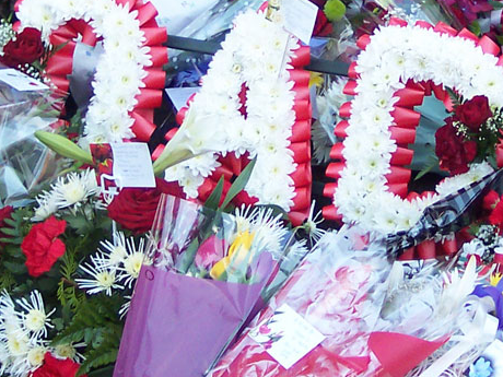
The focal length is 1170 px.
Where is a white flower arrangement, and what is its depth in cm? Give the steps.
Position in the image: (377, 117)
Edge pixels: (355, 222), (445, 34)
Size in pixels = √((445 - 355)² + (222 - 34)²) = 208 px
Real size ≈ 30.1 cm
Distance = focal length · real size / size in pixels = 1170 · 30.1 / 208 = 169.3 cm
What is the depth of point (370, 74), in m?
1.729
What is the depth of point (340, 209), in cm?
168.7
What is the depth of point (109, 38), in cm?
183.1
